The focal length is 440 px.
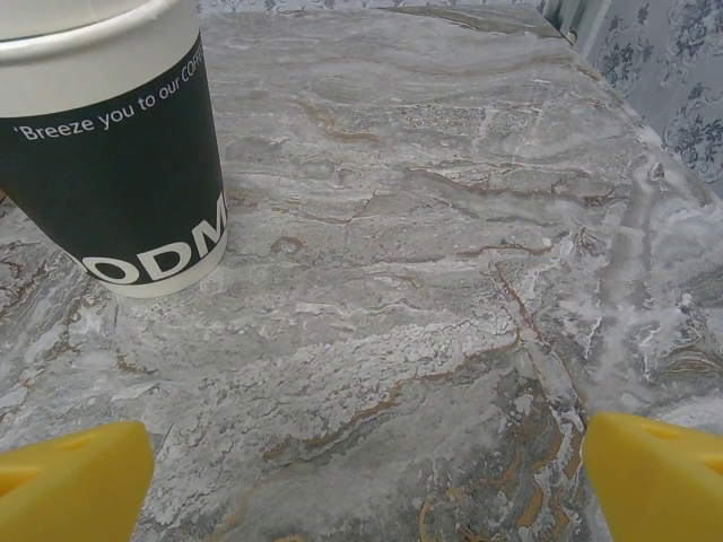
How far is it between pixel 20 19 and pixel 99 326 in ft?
0.387

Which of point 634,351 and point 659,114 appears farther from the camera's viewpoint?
point 659,114

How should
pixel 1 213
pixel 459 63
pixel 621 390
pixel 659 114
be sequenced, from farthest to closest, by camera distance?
pixel 659 114 > pixel 459 63 > pixel 1 213 > pixel 621 390

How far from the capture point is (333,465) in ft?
0.481

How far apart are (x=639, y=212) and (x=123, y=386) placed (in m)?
0.253

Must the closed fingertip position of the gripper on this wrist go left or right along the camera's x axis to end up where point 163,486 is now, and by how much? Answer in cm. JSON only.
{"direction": "left", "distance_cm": 6.5}

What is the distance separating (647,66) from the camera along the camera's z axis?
14.22 inches

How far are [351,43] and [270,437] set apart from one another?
29.6cm

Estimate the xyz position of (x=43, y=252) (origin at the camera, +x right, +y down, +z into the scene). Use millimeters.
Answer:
(-145, -9, 198)

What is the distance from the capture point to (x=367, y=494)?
14.1 centimetres

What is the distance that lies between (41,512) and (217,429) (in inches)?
3.56

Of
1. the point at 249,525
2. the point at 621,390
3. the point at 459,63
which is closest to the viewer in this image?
the point at 249,525

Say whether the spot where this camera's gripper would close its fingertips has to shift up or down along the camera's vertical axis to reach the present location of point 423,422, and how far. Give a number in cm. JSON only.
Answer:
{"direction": "down", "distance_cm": 1.8}

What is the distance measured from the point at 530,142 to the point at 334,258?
14.6 centimetres

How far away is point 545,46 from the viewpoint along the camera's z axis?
0.343 meters

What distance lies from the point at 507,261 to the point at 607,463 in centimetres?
12.6

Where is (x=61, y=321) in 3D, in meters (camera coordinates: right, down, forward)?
(-0.122, 0.020, 0.177)

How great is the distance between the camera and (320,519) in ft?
0.448

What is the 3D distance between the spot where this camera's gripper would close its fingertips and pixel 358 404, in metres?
0.068

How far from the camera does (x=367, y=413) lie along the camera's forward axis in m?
0.158

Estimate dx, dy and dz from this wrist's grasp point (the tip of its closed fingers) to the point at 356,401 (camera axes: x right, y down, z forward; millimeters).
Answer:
(-3, 12, 67)

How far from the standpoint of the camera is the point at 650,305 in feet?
0.628

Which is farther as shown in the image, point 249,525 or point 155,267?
point 155,267

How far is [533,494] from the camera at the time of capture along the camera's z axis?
0.470 feet

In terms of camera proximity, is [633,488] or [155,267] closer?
[633,488]

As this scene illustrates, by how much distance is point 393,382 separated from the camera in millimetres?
166

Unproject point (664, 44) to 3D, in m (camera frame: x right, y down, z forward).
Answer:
(0.237, -0.179, 0.344)
